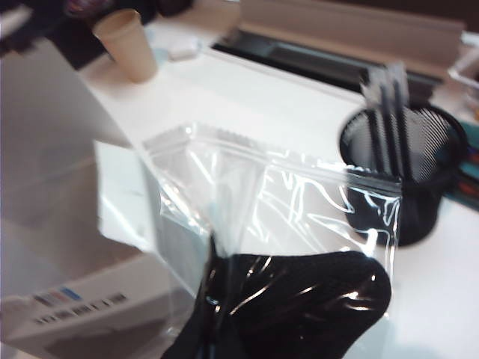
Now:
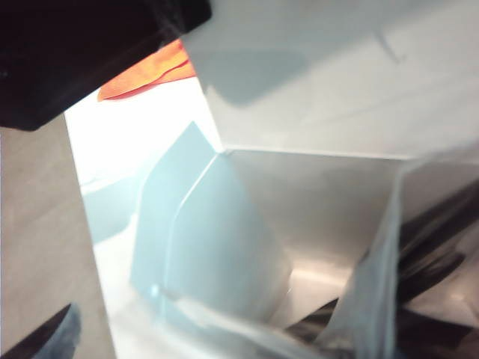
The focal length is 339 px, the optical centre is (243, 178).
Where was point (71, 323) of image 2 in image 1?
on the gripper
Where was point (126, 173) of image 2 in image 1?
out of view
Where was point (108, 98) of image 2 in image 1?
out of view
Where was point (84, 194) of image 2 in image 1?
out of view
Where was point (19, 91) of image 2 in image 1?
out of view
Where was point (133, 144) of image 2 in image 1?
out of view
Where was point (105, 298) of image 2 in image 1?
out of view
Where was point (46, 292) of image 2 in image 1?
out of view
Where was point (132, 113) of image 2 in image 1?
out of view
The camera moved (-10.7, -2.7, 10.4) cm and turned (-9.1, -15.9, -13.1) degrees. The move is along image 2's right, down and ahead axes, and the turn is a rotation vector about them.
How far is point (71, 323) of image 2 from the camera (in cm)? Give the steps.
Match in image 1: it moves with the camera, so can't triangulate
Estimated depth ≈ 9.1 cm
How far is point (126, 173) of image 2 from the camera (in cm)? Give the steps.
Match in image 1: out of view, so can't triangulate
Estimated depth ≈ 42.8 cm
